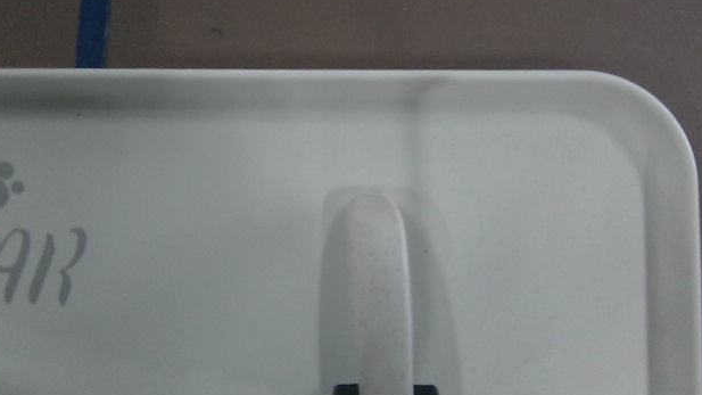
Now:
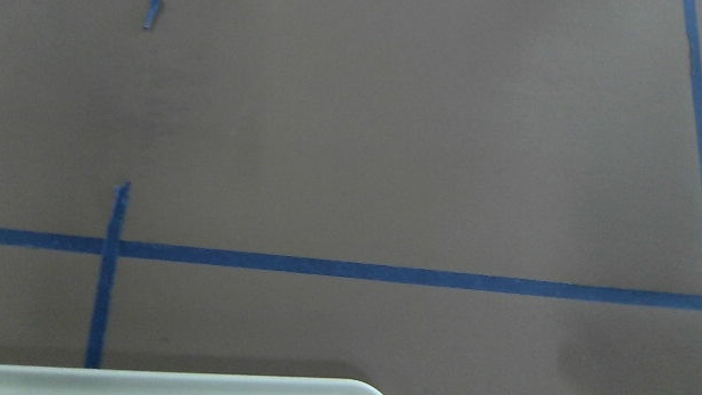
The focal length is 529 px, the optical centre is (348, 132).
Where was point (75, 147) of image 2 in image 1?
out of view
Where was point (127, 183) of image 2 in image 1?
out of view
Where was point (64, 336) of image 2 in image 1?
[37, 33]
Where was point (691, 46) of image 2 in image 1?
out of view
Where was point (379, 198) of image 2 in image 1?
out of view
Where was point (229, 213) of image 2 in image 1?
out of view
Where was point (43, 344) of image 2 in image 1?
[3, 47]
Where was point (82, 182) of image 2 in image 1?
out of view
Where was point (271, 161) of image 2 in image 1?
out of view
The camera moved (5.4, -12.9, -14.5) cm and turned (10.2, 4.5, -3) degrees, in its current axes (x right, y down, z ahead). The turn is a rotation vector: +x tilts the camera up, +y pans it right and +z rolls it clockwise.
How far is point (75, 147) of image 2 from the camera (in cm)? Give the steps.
In image 1: out of view, so can't triangulate
Depth ≈ 34.1 cm
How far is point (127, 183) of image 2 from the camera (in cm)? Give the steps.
In image 1: out of view, so can't triangulate
Depth ≈ 33.9 cm
